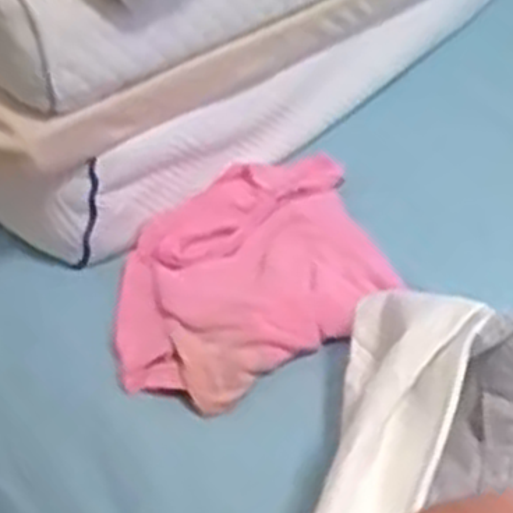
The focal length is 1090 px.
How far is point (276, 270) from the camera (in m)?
0.750
